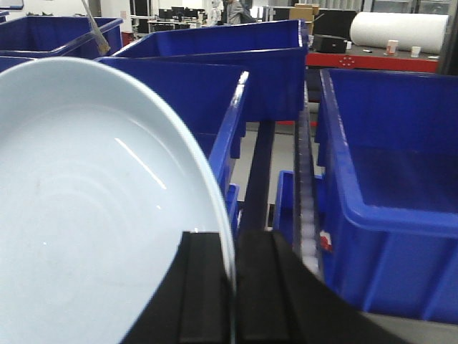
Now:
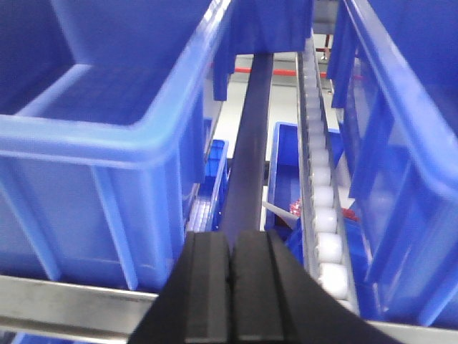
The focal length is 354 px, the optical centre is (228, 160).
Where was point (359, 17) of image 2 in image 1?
[327, 111]
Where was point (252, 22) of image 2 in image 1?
[258, 99]
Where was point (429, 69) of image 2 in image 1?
[392, 137]
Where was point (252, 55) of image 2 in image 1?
[258, 122]
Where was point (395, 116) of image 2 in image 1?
[337, 180]
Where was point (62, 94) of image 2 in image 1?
hidden
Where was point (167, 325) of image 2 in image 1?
on the gripper
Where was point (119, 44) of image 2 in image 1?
hidden
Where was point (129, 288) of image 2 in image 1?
hidden
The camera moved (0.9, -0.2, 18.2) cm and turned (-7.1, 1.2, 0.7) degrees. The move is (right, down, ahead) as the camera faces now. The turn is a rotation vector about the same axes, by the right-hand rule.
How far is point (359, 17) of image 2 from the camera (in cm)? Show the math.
Same point in image 1: (327, 111)
Lens distortion: small
Without the rotation = (327, 111) rotated by (7.1, -1.2, -0.7) degrees = (321, 64)
Shift in y = 64 - 17 = 47 px
Pixels from centre = 64 - 160 = -96 px
Depth = (focal length * move down - pixels from centre * move ahead) / shift = (354 * (-0.2) - (-96) * 18.2) / 47 = (-70.8 - (-1747.2)) / 47 = 1676.4 / 47 = 35.7 cm
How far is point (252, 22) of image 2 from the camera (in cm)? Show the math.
Same point in image 1: (258, 99)
Lens distortion: small
Without the rotation = (258, 99) rotated by (7.1, -1.2, -0.7) degrees = (250, 52)
Shift in y = 52 - 22 = 30 px
Pixels from centre = 52 - 160 = -108 px
Depth = (focal length * move down - pixels from centre * move ahead) / shift = (354 * (-0.2) - (-108) * 18.2) / 30 = (-70.8 - (-1965.6)) / 30 = 1894.8 / 30 = 63.2 cm
